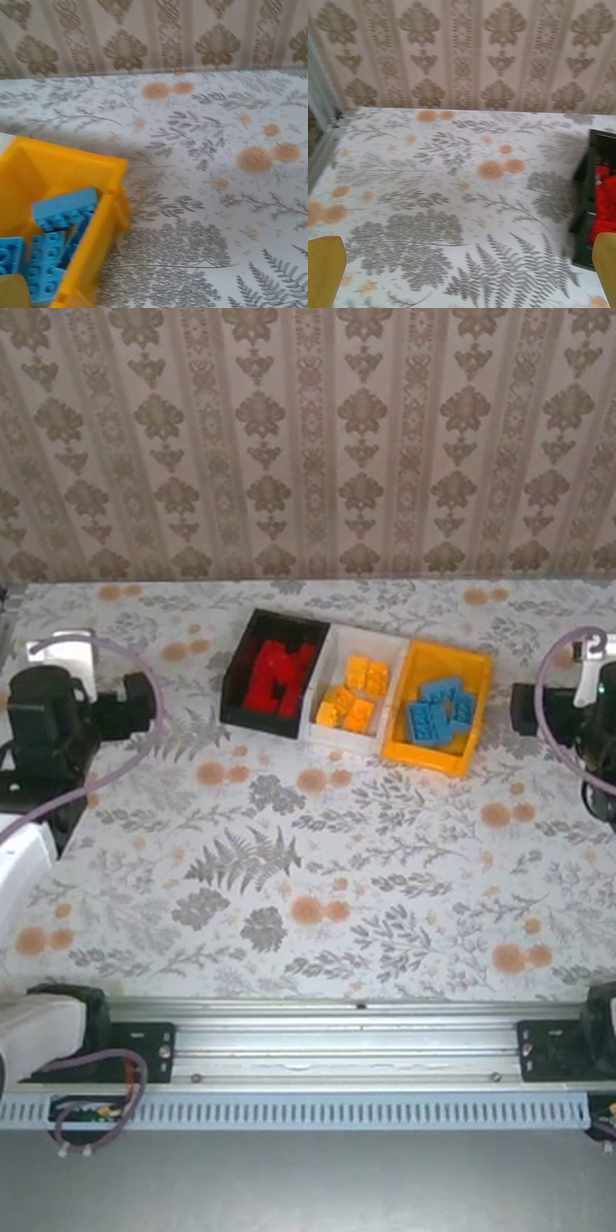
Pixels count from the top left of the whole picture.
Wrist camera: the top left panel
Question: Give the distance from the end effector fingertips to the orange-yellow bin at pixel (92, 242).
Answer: It's 153 mm.

